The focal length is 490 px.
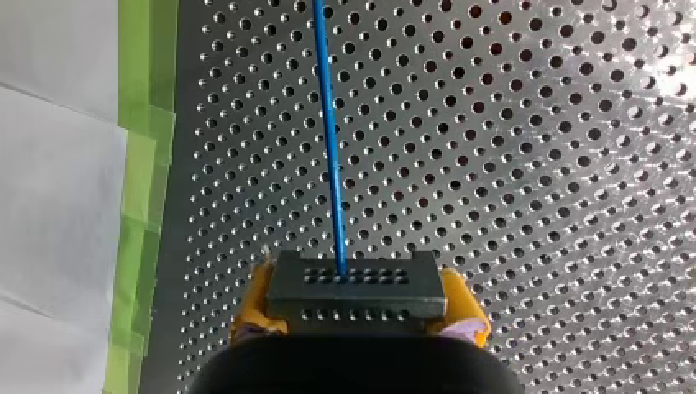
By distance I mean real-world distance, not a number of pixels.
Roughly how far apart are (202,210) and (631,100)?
1.118ft

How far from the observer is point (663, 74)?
1.050 ft

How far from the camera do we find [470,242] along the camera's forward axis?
38.9cm

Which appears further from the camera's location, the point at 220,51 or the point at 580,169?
the point at 220,51

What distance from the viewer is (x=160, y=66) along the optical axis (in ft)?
1.290

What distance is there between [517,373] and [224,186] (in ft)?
0.970

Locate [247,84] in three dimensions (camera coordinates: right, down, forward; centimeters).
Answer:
(-8.0, -9.8, 38.2)

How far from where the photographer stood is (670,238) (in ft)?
1.169

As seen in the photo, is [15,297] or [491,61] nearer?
[491,61]

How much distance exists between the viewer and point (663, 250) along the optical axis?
14.14 inches

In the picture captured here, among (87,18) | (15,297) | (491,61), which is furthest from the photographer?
(15,297)

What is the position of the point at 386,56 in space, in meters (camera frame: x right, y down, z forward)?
(0.026, -0.110, 0.353)

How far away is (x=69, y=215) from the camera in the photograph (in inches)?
18.58

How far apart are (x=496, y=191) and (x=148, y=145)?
288 millimetres

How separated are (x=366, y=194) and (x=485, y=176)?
9.2 cm

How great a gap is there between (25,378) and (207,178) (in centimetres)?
37.1

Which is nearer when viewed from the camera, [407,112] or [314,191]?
[407,112]

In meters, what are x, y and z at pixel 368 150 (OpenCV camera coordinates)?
(0.014, -0.047, 0.384)

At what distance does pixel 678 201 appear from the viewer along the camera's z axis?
346 mm

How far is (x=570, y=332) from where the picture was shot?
39.8 cm

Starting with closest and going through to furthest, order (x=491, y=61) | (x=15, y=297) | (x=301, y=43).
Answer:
(x=491, y=61)
(x=301, y=43)
(x=15, y=297)

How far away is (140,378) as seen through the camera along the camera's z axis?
1.712ft

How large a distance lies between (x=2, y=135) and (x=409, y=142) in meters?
0.376
